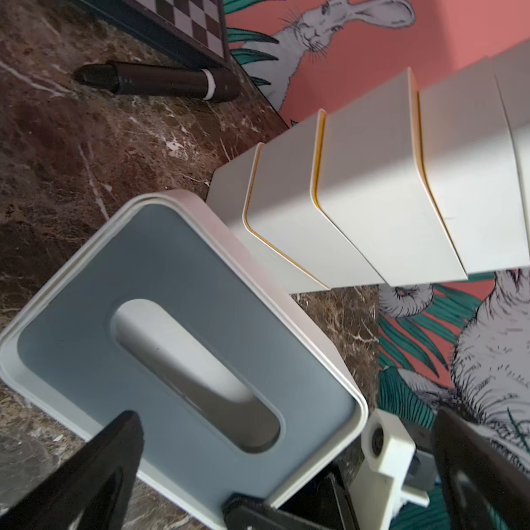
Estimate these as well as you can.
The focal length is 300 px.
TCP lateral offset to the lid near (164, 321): Left: 6.4 cm.
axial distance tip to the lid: 6.6 cm.
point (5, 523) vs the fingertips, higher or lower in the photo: Lower.
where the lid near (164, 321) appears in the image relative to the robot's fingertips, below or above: Above.
